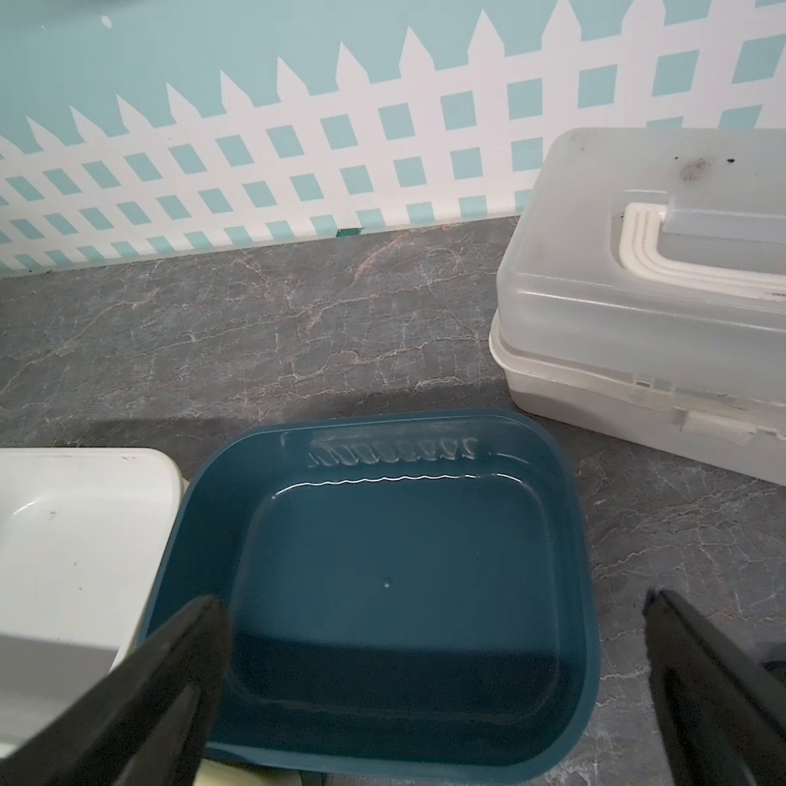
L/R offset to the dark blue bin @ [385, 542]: 3.3 cm left
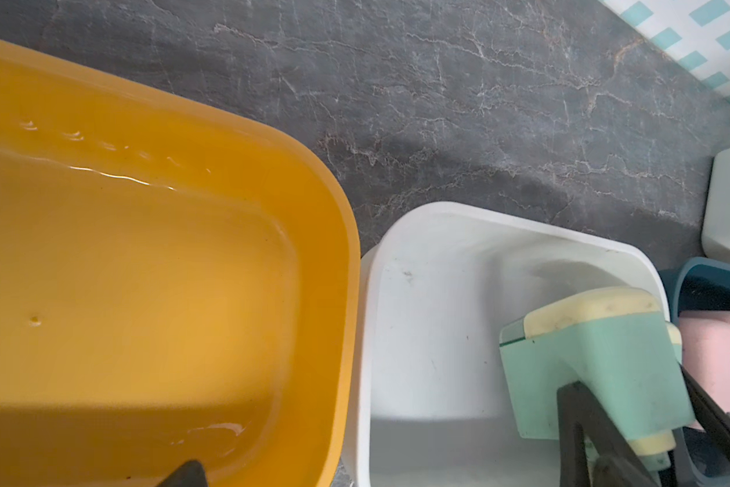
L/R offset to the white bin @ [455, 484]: 3.8 cm right
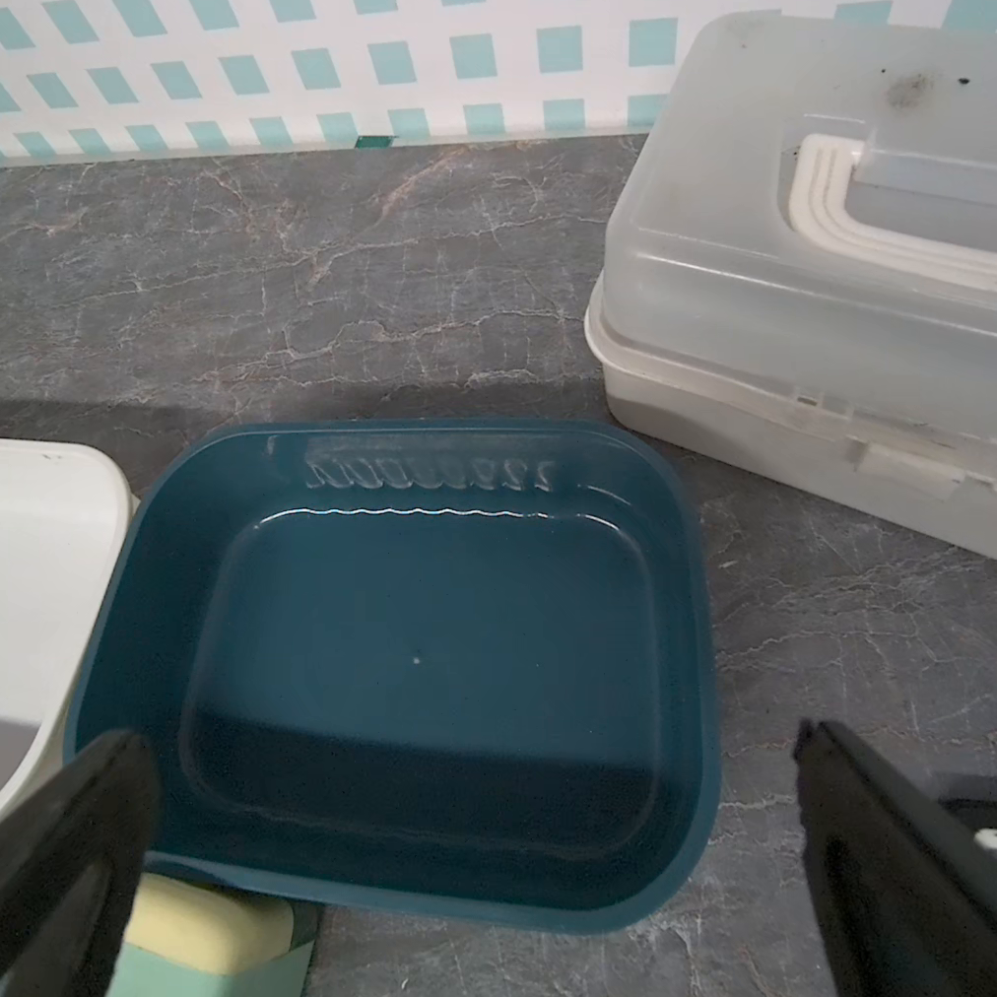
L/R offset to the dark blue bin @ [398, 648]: 3.4 cm left
